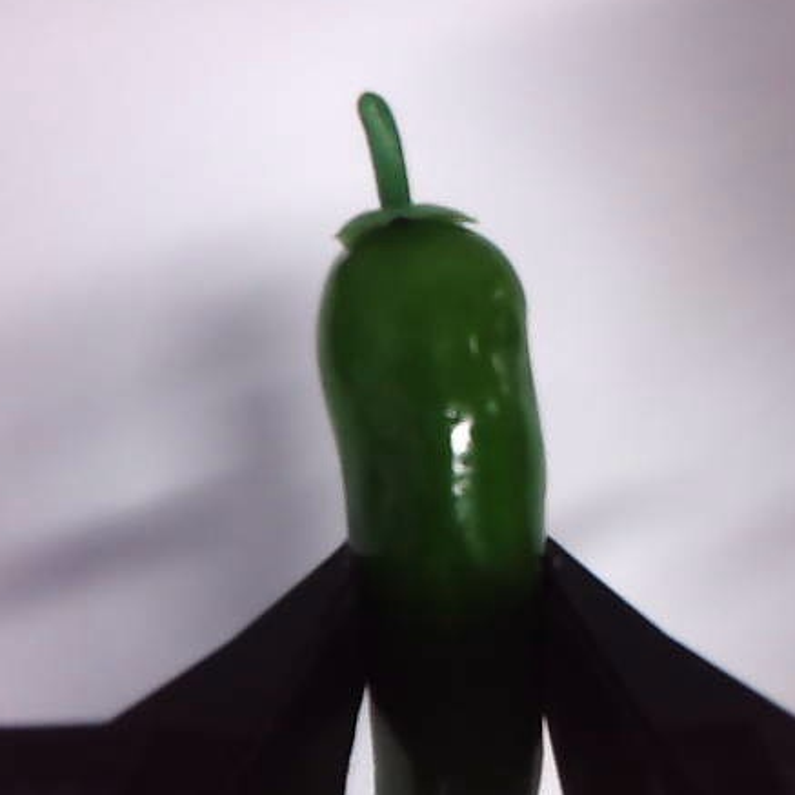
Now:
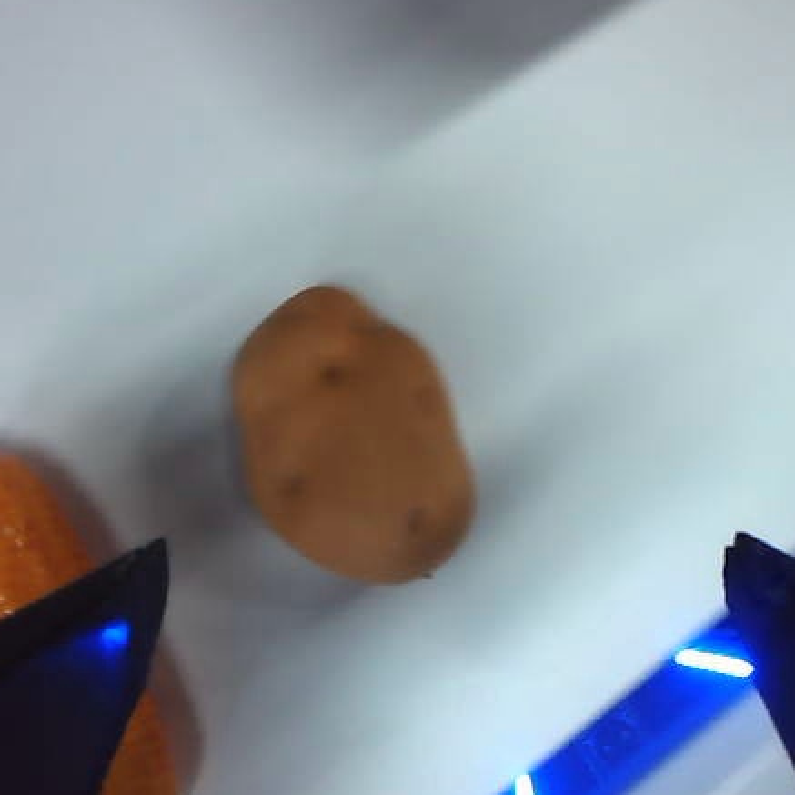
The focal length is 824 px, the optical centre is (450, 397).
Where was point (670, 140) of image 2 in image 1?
out of view
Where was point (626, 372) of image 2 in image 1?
out of view
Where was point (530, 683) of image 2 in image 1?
out of view
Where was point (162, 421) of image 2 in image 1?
out of view
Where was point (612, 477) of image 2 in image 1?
out of view
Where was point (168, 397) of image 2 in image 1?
out of view
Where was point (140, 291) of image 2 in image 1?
out of view
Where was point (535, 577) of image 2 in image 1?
out of view
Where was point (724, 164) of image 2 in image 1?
out of view
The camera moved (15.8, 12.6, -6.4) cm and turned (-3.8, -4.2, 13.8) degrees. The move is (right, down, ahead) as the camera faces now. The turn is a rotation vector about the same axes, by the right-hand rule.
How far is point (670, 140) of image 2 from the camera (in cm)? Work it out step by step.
Same point in image 1: out of view, so can't triangulate
Estimated depth ≈ 30.3 cm
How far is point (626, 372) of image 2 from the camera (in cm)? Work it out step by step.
Same point in image 1: out of view, so can't triangulate
Estimated depth ≈ 28.5 cm
